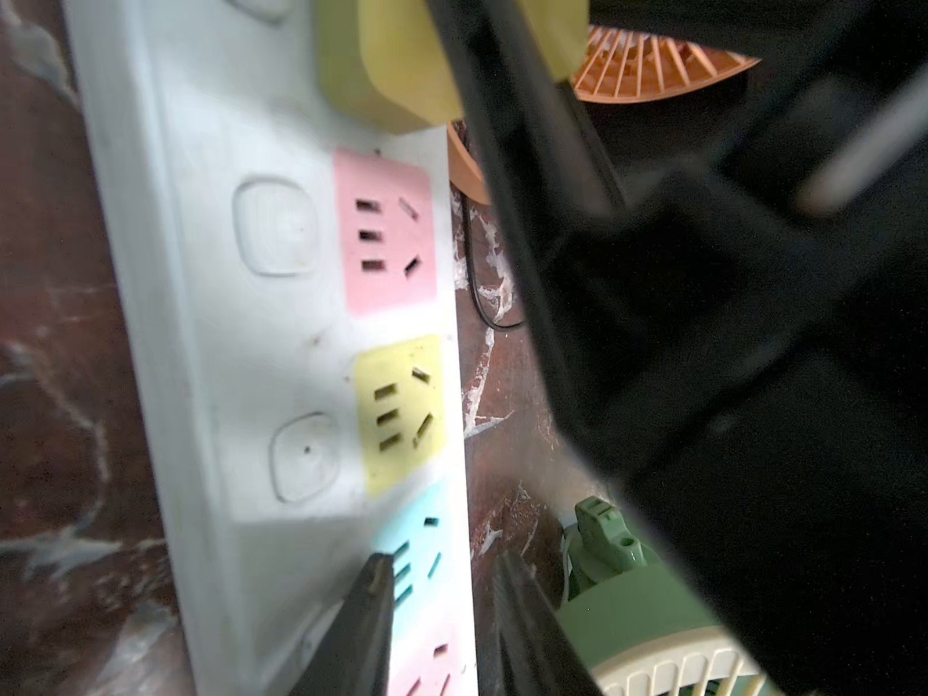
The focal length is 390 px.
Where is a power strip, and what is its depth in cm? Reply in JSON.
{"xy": [290, 484], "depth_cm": 7.7}
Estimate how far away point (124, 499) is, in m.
0.080
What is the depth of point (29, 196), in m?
0.067
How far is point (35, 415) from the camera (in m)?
0.069
